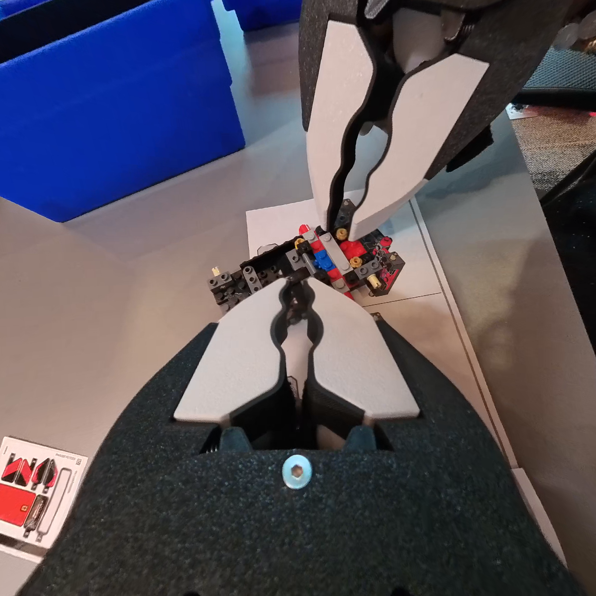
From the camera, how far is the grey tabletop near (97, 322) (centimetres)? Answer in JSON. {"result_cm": 18.9}
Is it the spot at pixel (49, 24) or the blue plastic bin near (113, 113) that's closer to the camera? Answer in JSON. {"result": "blue plastic bin near (113, 113)"}
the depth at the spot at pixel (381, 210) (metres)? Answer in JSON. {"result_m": 0.133}
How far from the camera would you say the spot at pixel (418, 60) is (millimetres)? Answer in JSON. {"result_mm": 112}
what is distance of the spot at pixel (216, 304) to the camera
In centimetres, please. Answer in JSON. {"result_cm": 18.0}
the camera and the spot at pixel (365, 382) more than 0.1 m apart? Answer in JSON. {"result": false}
